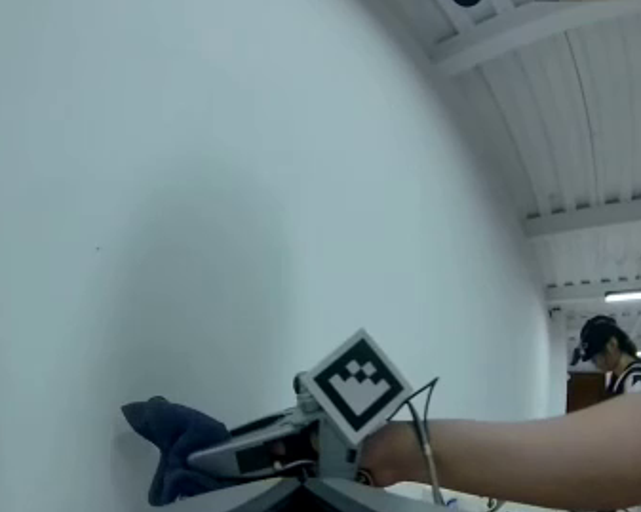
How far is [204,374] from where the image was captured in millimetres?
298

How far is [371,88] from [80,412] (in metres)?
0.926

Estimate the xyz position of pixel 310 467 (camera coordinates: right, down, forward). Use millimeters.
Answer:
(-5, 168, 190)

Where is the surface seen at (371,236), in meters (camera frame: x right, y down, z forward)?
(0.104, -0.040, 0.596)

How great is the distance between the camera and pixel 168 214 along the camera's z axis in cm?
32.3

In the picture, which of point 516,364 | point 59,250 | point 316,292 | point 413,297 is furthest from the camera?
point 516,364

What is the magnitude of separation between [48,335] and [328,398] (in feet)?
0.891

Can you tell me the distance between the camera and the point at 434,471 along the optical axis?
19.2 cm

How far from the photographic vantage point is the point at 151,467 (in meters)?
0.221

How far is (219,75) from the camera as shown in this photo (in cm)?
43.2

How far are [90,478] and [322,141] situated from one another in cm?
62.4

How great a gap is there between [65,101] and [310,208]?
377 mm

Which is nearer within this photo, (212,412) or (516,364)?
(212,412)

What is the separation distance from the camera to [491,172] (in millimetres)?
1722

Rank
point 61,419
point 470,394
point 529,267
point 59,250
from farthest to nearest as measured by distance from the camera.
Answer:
point 529,267, point 470,394, point 59,250, point 61,419

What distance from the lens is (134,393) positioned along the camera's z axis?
0.783ft

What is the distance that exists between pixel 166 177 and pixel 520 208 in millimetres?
2633

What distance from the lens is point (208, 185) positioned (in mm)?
371

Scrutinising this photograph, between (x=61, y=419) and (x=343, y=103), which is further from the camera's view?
(x=343, y=103)

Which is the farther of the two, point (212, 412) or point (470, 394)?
point (470, 394)

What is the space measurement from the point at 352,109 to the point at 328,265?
41.3 cm

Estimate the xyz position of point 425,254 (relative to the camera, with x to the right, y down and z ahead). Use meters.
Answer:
(0.275, -0.011, 0.756)

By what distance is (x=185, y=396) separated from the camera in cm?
27.4
